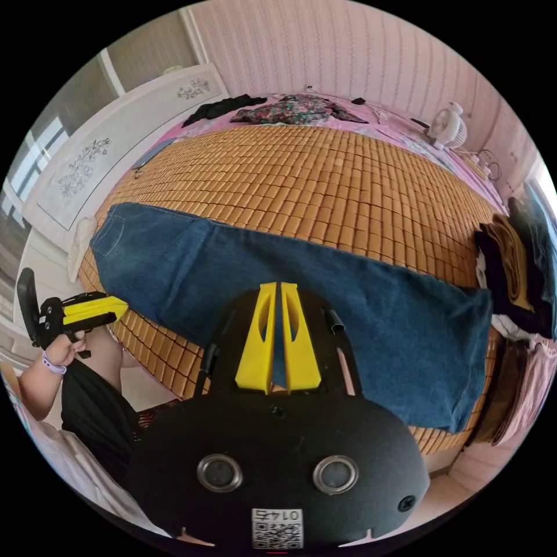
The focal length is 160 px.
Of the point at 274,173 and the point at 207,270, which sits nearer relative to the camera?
the point at 207,270

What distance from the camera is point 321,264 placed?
0.224 meters

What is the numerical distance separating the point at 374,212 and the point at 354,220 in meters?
0.049

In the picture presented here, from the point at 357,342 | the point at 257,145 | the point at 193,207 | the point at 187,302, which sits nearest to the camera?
the point at 357,342

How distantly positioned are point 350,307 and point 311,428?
17.7 cm

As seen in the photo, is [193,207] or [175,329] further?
[193,207]

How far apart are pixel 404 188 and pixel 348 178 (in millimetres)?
138

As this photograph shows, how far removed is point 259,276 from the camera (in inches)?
9.00

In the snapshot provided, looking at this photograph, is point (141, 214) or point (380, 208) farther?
point (141, 214)

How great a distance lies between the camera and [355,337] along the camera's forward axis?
182mm

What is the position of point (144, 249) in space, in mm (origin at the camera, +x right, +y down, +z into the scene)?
(-293, -76, 278)

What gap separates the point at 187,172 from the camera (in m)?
0.388

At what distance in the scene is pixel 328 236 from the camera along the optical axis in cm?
24.9

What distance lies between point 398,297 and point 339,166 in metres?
0.321

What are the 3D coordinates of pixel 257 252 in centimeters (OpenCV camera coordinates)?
(-3.4, -4.9, 24.4)

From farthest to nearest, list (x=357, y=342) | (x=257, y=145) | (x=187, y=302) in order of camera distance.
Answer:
1. (x=257, y=145)
2. (x=187, y=302)
3. (x=357, y=342)

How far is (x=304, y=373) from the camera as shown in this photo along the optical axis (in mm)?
61

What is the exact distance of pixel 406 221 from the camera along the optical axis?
9.38 inches

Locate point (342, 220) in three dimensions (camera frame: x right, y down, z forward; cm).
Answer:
(10.9, -11.0, 25.7)

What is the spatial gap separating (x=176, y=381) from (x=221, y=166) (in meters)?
0.501

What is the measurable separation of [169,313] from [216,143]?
62.7 cm

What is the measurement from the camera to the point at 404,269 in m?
0.204

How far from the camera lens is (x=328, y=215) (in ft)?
0.863
